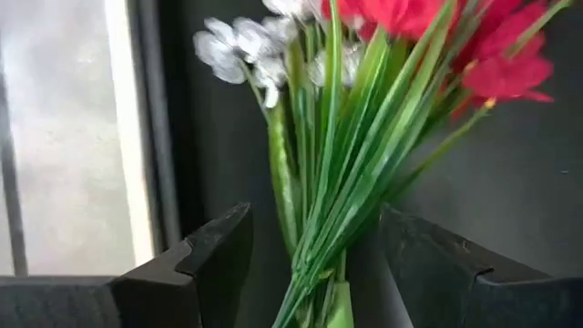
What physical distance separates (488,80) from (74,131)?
22.8cm

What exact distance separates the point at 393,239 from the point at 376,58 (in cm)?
6.8

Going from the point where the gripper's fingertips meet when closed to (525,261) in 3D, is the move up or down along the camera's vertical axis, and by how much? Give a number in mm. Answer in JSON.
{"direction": "down", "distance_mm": 28}

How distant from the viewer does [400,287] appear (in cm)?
9.1

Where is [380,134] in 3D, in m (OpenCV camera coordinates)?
(0.034, -0.012, 0.115)

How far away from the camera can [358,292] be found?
15.8cm

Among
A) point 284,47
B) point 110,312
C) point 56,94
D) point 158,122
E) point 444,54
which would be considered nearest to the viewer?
point 110,312

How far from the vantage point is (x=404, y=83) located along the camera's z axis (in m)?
0.11

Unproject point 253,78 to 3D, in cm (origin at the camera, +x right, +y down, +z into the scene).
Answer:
(-2.1, -4.6, 15.5)

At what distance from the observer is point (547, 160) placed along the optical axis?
14.0cm

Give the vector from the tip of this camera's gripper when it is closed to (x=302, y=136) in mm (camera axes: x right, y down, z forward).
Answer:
(-6, -33, 22)

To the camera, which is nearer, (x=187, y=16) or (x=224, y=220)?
(x=224, y=220)

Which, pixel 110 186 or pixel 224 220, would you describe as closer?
pixel 224 220

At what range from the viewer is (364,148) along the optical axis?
0.11 m

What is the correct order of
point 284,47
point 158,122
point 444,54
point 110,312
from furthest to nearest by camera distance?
point 158,122 > point 284,47 > point 444,54 > point 110,312

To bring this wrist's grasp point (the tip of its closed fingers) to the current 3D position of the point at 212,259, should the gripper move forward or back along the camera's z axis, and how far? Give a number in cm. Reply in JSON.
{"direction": "back", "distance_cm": 4.4}

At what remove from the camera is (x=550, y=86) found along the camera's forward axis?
0.452 ft

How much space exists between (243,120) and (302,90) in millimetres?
45

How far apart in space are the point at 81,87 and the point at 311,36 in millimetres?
148

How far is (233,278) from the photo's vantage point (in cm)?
8.1

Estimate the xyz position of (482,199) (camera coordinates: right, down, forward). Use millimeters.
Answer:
(95, 16, 147)

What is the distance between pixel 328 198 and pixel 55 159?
0.599ft

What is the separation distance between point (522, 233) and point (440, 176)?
48mm

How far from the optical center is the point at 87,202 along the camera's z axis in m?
0.19

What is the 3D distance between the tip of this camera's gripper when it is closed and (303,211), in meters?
0.02

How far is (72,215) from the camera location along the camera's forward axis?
18.9cm

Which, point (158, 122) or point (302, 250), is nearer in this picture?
point (302, 250)
